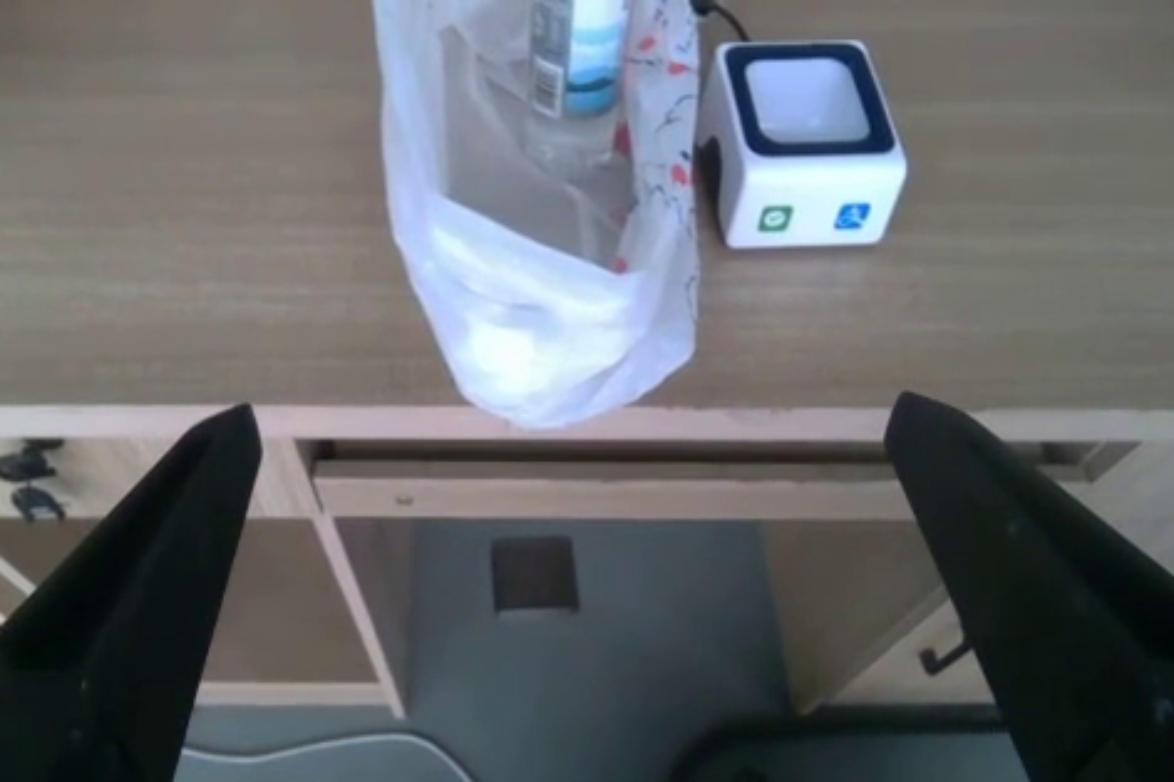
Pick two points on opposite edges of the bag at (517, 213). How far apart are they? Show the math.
Physical size ≈ 12.9 cm
Edge pixels: (390, 213), (693, 213)
Size in the image = 693 - 390 = 303 px
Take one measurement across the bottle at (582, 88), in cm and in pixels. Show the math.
Physical size ≈ 5.1 cm
Edge pixels: (530, 87), (620, 90)
Size in the image = sqrt((620 - 530)^2 + (90 - 87)^2) = 90 px
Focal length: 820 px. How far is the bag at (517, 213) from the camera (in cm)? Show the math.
Distance from the camera = focal length * physical size / size in the image = 820 * 12.9 / 303 = 34.9 cm
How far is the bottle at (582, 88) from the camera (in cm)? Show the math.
Distance from the camera = focal length * physical size / size in the image = 820 * 5.1 / 90 = 46.5 cm
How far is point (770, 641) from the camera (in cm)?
109.6
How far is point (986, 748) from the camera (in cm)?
103.0
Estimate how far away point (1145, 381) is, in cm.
43.3
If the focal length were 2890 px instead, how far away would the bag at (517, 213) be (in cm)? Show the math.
Distance from the camera = focal length * physical size / size in the image = 2890 * 12.9 / 303 = 123.0 cm
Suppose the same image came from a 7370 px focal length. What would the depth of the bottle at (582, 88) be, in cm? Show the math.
Distance from the camera = focal length * physical size / size in the image = 7370 * 5.1 / 90 = 417.6 cm
